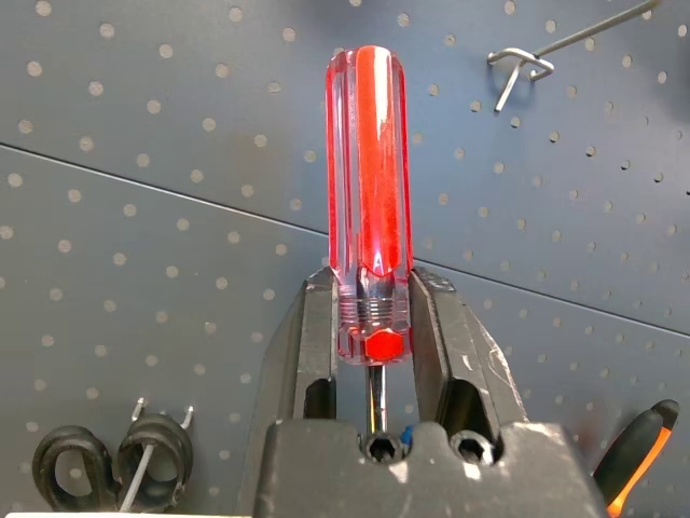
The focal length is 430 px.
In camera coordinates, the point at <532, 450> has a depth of six centimetres.
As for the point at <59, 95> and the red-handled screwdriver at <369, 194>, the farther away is the point at <59, 95>.
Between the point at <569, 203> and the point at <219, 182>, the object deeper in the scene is the point at <569, 203>.
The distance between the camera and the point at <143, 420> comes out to twenty centimetres.
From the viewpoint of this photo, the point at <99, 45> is eighteen centimetres away.
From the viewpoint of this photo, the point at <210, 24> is nineteen centimetres away.
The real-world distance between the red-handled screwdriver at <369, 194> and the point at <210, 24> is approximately thirteen centimetres.
